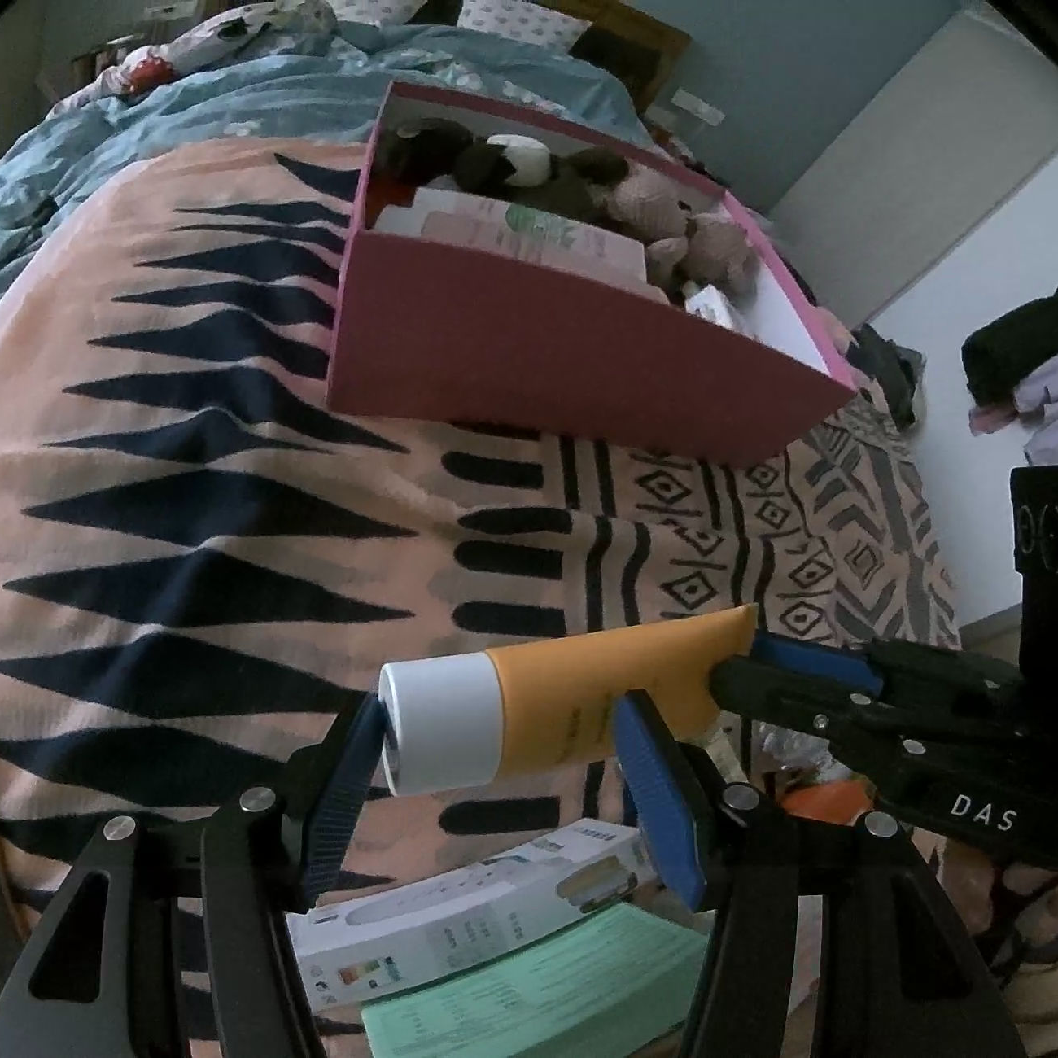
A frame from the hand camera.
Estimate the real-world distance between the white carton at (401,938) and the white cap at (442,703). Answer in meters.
I get 0.092 m.
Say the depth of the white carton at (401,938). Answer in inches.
Approximately 5.0 in.
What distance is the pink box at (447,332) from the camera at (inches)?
About 7.5 in.
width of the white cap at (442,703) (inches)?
Best guess: 1.0 in.
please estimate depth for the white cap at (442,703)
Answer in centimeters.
Roughly 10.7 cm.
